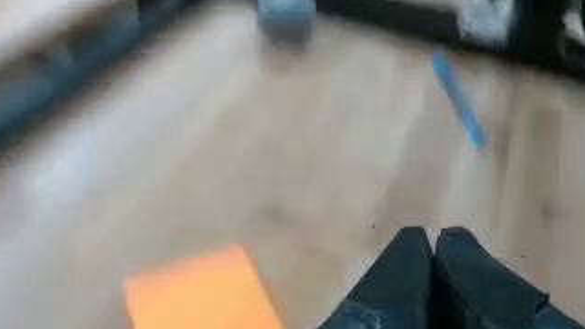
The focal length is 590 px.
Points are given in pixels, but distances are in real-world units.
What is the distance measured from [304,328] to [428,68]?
1.127ft

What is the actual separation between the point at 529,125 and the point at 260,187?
263mm

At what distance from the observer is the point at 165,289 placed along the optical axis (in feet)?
1.213

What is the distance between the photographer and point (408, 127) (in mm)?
523

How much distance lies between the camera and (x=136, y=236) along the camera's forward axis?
411 mm

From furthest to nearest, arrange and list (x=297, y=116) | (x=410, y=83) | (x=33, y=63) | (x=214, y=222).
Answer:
(x=33, y=63) > (x=410, y=83) > (x=297, y=116) > (x=214, y=222)

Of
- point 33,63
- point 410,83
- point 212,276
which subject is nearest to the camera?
point 212,276

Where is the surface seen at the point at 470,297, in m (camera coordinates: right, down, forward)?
(0.023, 0.017, 0.074)

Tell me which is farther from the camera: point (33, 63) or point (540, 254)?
point (33, 63)

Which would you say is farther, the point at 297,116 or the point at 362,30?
the point at 362,30

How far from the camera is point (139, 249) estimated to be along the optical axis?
15.84 inches

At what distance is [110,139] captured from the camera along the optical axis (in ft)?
1.611

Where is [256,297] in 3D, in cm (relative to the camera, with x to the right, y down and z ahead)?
(-2.0, 8.0, 36.7)

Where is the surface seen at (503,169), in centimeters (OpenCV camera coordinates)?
(17.8, 0.4, 48.1)

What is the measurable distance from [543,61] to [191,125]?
37.4 cm

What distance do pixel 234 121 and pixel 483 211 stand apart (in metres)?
0.220

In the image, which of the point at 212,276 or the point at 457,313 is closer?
the point at 457,313

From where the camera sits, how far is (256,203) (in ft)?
1.442

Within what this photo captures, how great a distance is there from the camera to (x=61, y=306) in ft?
1.203

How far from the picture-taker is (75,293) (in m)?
0.374

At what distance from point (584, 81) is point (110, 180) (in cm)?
47.6

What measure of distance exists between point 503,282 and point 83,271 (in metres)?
0.350

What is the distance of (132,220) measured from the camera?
42.3cm
